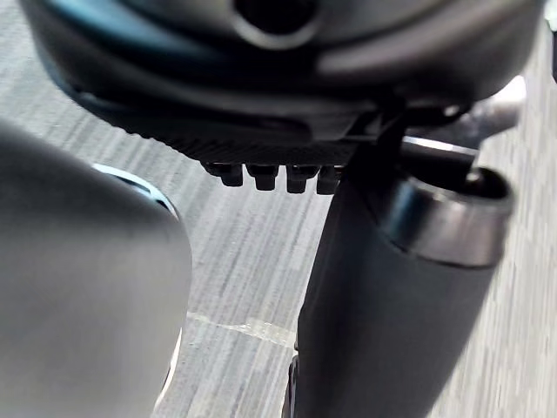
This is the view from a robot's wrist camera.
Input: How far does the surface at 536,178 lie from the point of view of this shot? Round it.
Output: About 89cm
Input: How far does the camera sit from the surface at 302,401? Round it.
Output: About 7cm
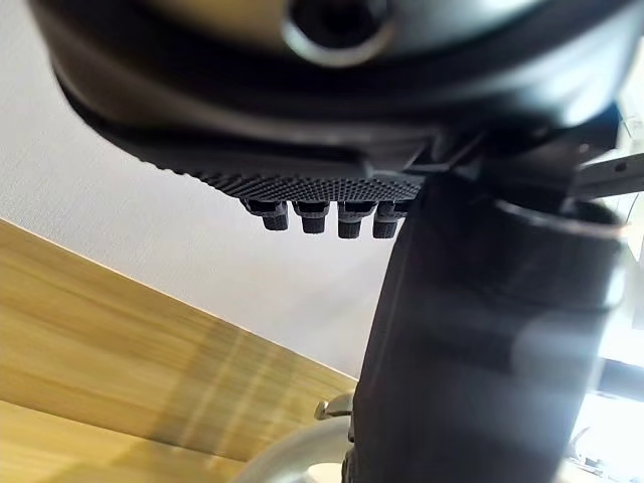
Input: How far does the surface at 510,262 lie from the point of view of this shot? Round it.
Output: About 5cm
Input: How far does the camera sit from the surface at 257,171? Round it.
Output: About 6cm
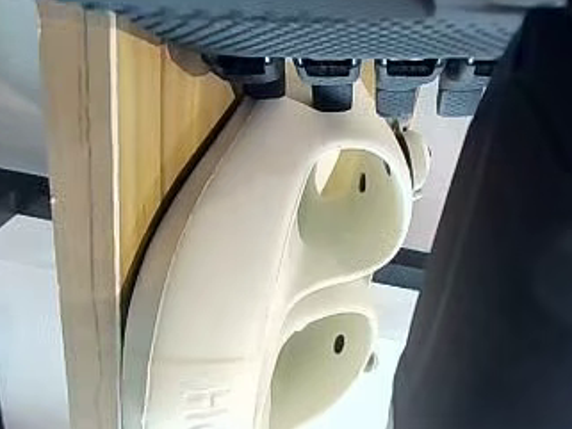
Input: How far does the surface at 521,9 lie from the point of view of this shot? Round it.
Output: About 5cm
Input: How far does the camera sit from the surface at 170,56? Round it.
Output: About 11cm
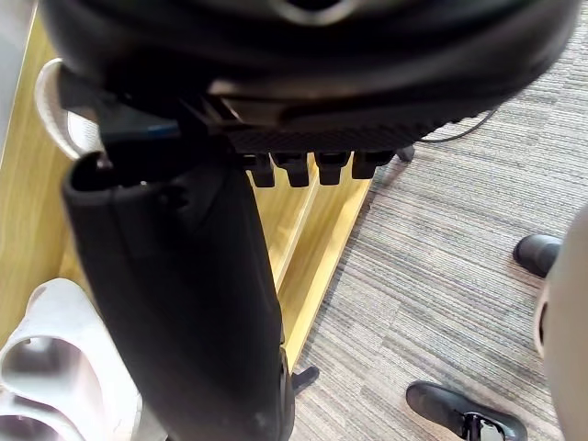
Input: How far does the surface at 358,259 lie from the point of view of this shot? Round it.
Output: About 59cm
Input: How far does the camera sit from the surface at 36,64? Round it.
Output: About 26cm
